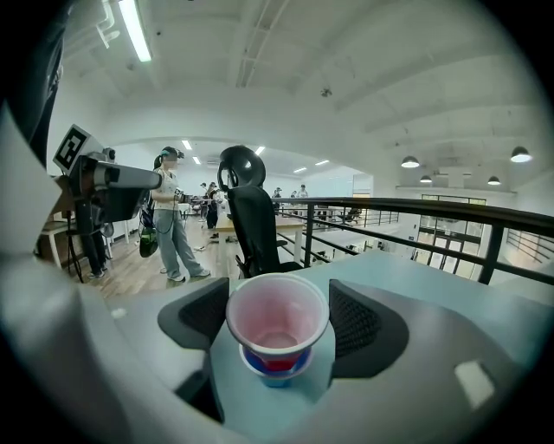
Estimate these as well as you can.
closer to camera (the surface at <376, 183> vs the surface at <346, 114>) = surface at <346, 114>
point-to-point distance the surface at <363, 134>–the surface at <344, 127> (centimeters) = 89
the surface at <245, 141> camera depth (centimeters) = 239
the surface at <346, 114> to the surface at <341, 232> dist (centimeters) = 342
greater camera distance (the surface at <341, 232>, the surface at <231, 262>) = surface at <341, 232>
